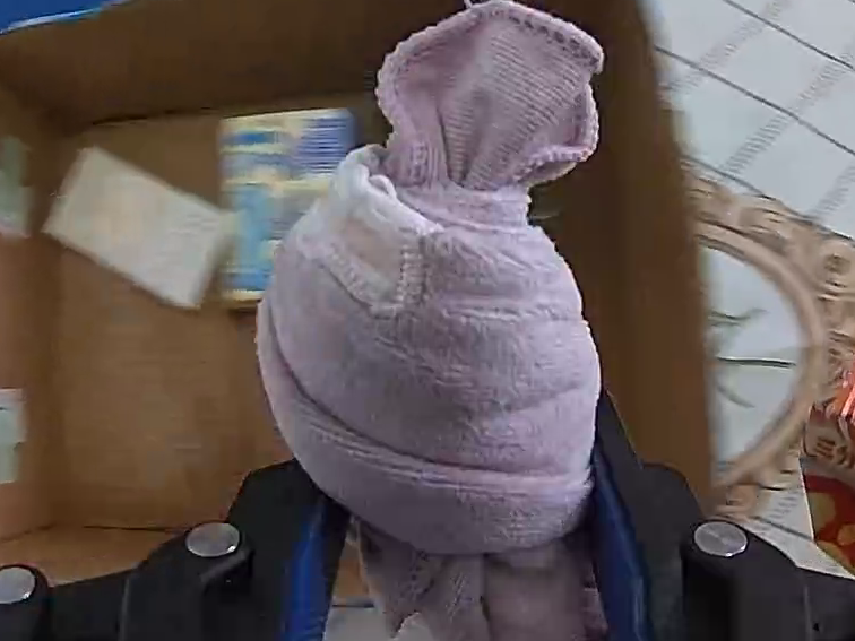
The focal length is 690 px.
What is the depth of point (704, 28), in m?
0.389
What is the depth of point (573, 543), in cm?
8.8
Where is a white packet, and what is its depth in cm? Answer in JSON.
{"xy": [140, 225], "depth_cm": 33.6}
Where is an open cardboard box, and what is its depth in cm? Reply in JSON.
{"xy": [95, 360], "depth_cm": 33.5}
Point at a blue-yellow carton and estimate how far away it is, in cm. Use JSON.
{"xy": [285, 190], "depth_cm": 31.3}
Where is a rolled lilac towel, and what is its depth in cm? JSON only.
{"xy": [445, 360], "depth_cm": 7.8}
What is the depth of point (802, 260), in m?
0.358
